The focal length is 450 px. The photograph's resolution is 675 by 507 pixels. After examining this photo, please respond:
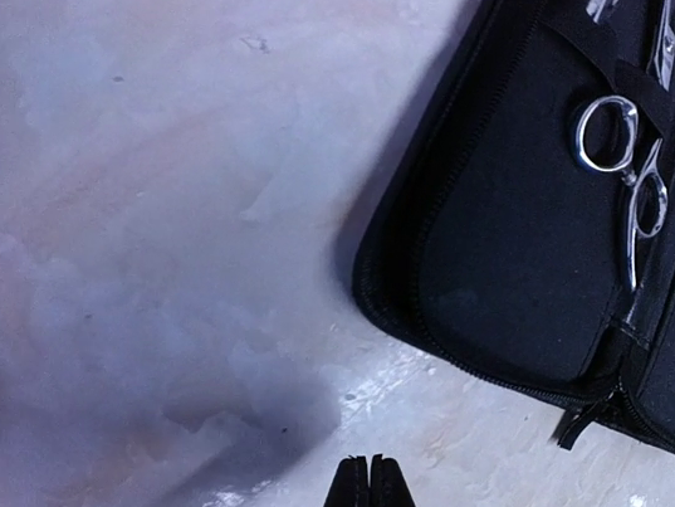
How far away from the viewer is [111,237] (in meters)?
0.096

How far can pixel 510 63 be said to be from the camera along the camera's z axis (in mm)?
110

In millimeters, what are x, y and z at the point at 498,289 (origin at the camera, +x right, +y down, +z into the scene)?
(44, 10, 116)

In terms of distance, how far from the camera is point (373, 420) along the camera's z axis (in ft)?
0.381

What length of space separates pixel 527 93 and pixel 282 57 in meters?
0.069

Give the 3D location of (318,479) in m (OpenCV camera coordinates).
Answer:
(-0.006, 0.063, 0.113)

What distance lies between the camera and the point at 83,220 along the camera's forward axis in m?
0.094

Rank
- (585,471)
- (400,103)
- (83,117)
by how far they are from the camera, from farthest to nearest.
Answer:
(585,471) → (400,103) → (83,117)

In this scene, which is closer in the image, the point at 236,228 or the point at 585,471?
the point at 236,228

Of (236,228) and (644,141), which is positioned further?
(644,141)

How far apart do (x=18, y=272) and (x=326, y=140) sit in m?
0.084

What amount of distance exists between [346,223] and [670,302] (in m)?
0.129

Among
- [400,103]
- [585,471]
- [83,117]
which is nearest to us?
[83,117]

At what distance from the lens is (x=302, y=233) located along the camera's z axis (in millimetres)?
108

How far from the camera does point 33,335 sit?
0.300 feet

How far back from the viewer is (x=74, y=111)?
9.1cm

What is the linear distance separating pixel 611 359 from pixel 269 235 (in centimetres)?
11.9

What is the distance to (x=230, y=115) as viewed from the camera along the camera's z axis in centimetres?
10.2

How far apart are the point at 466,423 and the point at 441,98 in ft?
0.312

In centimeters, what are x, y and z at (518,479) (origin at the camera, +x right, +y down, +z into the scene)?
(6.2, 7.9, 13.2)

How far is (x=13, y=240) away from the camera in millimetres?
89

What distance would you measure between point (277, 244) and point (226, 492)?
0.068 metres

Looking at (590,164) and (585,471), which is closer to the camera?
(590,164)
